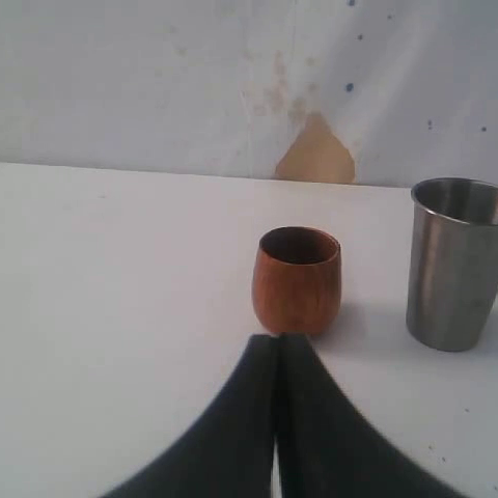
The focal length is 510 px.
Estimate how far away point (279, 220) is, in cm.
61.2
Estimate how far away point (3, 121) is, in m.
0.709
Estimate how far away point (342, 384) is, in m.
0.367
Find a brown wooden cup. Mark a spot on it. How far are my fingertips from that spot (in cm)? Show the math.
Where the fingertips would meet: at (275, 362), depth ≈ 12.0 cm
Brown wooden cup: at (297, 280), depth ≈ 37.5 cm
Forward = object depth - fingertip depth = 37.5 - 12.0 = 25.5 cm
Right of the fingertips ≈ 1.9 cm
Down from the fingertips ≈ 0.8 cm
Total distance = sqrt(forward^2 + right^2 + down^2) = sqrt(25.5^2 + 1.9^2 + 0.8^2) = 25.6 cm
